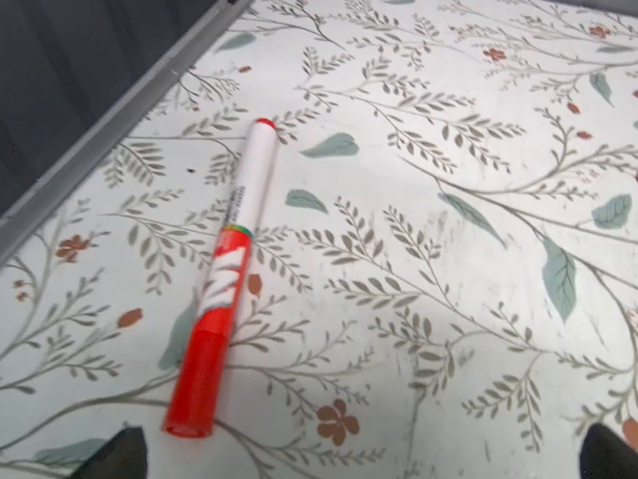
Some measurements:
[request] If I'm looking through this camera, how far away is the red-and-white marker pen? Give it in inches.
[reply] 6.9 inches
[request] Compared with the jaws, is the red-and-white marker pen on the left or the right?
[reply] left
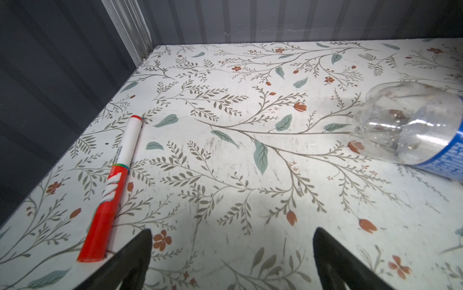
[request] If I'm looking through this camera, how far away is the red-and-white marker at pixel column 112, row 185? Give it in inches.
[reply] 5.9 inches
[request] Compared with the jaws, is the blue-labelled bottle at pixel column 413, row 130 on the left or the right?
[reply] right
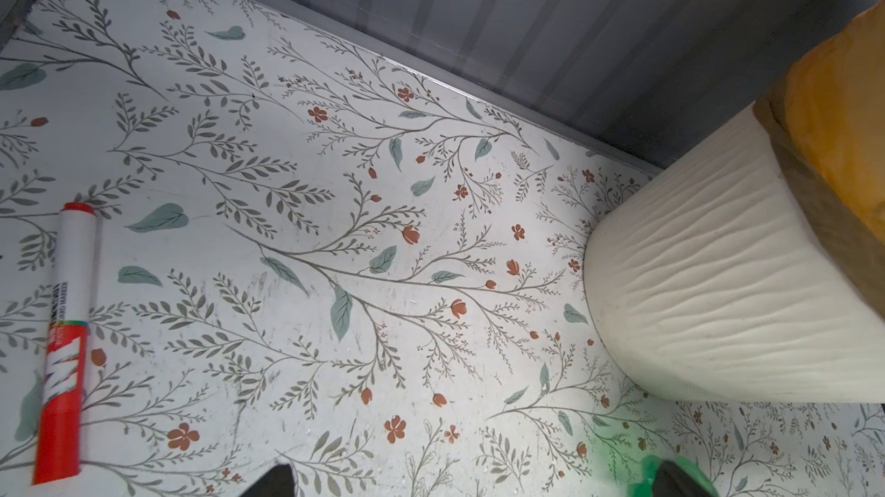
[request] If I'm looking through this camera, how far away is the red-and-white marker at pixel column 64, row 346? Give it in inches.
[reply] 7.7 inches
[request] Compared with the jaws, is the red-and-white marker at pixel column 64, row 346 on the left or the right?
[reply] left
